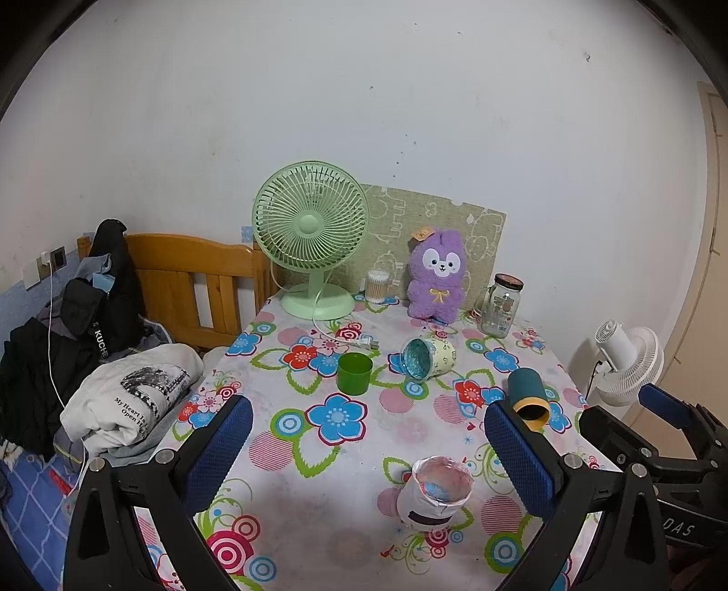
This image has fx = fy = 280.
If this picture were rotated 90 degrees counterclockwise, which of the small green cup located at (x=354, y=373) or the purple plush toy would be further left?
the purple plush toy
To move the green desk fan onto the spot of the purple plush toy by the shortest path, which way does it go in the image, left or right?
right
Which way, rightward or leftward in the camera's view, must the purple plush toy be slid to knock into the green desk fan?
leftward
If a loop walks image rows from top to bottom, which of the small green cup located at (x=354, y=373) or the purple plush toy does it hit first?
the purple plush toy
